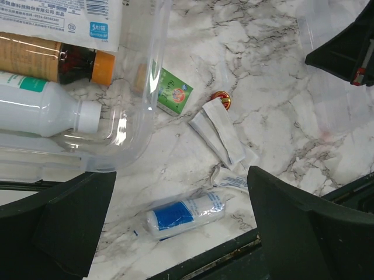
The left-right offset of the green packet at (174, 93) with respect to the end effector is 8 mm left.
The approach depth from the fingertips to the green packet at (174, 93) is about 112 mm.
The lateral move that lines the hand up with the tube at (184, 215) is 2 mm right.
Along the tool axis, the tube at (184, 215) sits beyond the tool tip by 13 mm.
